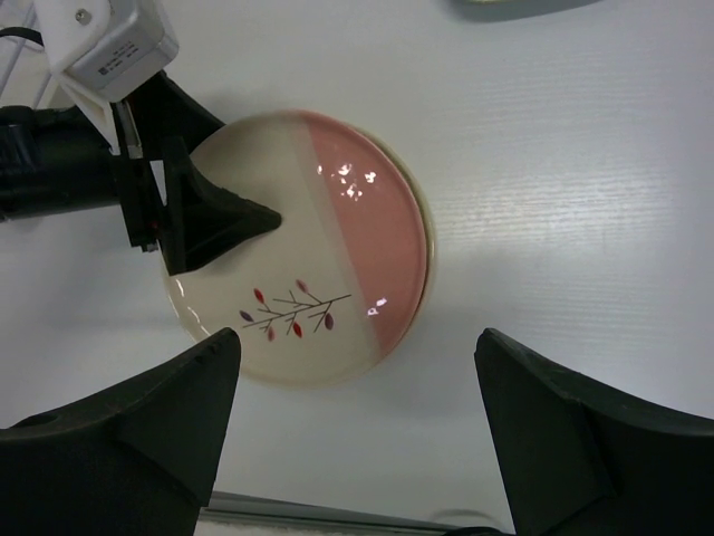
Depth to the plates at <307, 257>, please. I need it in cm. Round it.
34 cm.

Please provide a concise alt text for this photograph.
A robotic gripper is positioned over round, glossy tableware on a pale surface.

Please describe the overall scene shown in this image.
The photograph shows a pale tabletop seen from above, with a glossy cream and pink plate bearing a branch design stacked on another round dish. A black and white robotic gripper reaches over the plate from the left, and two dark gripper fingers frame the lower part of the view. A small part of another object's rim is visible at the top edge.

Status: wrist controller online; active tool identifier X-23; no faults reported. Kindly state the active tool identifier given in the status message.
The active tool identifier is X-23.

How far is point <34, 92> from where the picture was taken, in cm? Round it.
41 cm.

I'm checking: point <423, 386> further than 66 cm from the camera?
No.

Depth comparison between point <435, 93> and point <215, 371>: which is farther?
Point <435, 93>.

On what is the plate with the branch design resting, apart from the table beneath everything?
On another round dish

